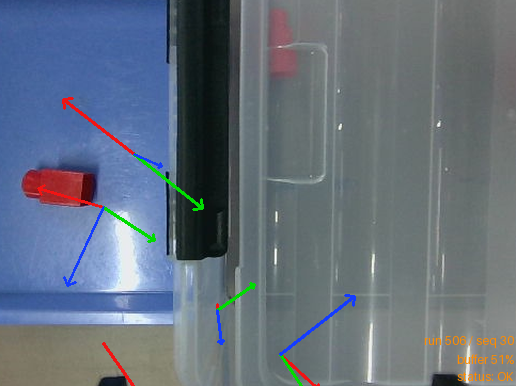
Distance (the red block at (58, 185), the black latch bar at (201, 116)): 8.2 inches.
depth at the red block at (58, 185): 17.6 inches.
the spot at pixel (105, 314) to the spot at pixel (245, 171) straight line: 9.5 inches.
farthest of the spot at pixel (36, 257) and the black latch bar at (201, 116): The spot at pixel (36, 257).
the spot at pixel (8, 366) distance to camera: 18.8 inches.
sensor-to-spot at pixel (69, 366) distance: 18.9 inches.
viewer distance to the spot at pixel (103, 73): 18.3 inches.
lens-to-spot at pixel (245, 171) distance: 11.9 inches.
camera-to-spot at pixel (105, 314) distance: 18.0 inches.
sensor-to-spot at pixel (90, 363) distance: 18.9 inches.
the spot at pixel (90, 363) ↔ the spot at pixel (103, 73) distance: 11.1 inches.
